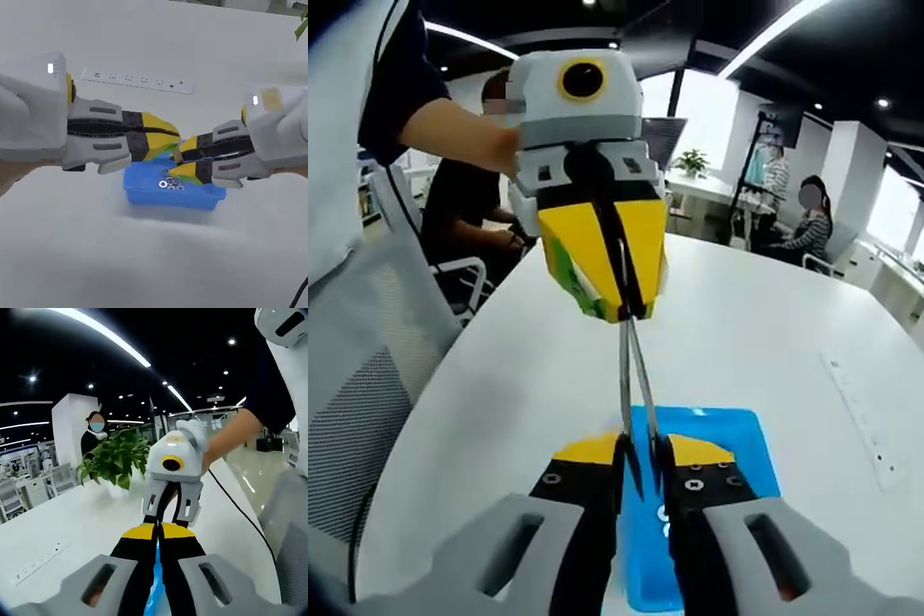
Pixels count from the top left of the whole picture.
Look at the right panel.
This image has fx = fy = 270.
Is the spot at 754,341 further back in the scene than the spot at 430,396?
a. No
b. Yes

b.

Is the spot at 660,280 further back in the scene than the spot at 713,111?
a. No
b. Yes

a.

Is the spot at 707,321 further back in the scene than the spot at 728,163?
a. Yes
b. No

b.

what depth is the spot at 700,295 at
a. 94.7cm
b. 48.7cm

b.

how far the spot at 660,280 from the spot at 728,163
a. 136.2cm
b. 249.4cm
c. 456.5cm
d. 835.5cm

c.

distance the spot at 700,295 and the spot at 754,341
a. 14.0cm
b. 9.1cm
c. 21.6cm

a.

